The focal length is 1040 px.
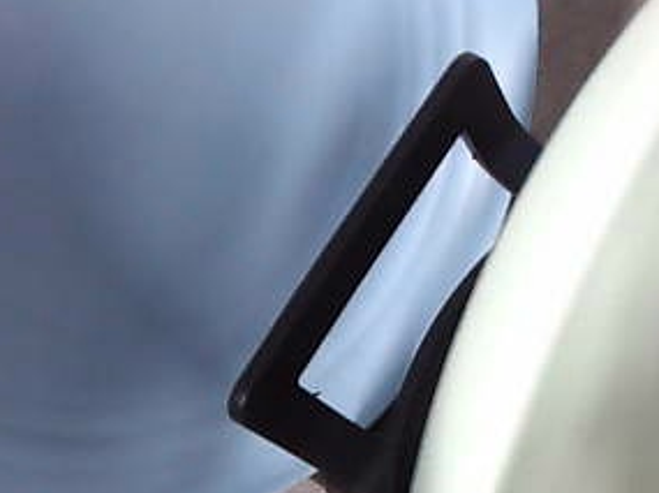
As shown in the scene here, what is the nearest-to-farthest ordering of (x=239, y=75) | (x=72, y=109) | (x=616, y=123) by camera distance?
1. (x=616, y=123)
2. (x=72, y=109)
3. (x=239, y=75)

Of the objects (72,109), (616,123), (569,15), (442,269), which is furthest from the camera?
(569,15)

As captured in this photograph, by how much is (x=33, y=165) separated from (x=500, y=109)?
11.4 cm

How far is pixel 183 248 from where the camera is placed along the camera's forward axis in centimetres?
26.3

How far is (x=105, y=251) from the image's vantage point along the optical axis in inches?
9.83

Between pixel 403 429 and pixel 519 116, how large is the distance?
3.53 inches

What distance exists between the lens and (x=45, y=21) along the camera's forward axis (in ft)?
0.738

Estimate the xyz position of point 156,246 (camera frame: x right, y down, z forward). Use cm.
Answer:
(-4.1, 0.0, 25.8)

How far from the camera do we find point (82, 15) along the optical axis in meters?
0.230

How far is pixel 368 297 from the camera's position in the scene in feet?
0.933

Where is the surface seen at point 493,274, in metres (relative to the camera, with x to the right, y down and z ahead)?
(0.017, 0.003, 0.109)

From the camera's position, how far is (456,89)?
0.253 metres

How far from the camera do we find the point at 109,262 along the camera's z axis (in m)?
0.251

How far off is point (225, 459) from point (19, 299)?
6.9 cm

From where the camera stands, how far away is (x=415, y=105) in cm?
28.4

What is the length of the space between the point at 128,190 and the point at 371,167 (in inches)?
2.63

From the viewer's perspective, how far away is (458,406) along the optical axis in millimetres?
107

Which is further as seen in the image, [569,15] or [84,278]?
[569,15]

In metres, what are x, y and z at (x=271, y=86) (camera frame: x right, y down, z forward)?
(-0.014, -0.039, 0.264)

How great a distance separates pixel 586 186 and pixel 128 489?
180 mm

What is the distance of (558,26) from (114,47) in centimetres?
15.9

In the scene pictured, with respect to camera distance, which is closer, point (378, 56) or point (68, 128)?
point (68, 128)

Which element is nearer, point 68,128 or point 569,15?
point 68,128
